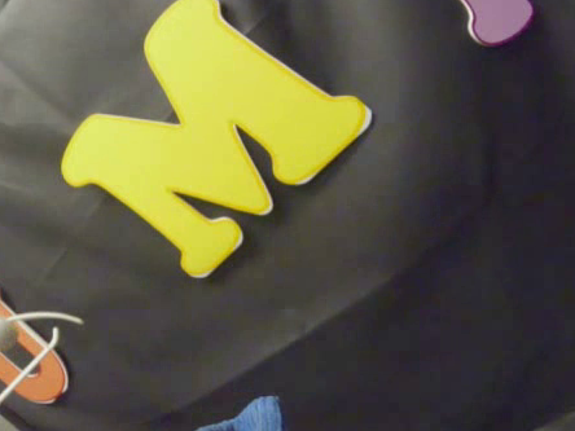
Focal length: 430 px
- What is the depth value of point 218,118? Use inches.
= 19.0
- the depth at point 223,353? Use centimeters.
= 57.9
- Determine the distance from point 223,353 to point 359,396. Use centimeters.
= 22.5
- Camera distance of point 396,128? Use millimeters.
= 460
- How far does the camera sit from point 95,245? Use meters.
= 0.567
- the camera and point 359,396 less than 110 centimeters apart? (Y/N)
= Y
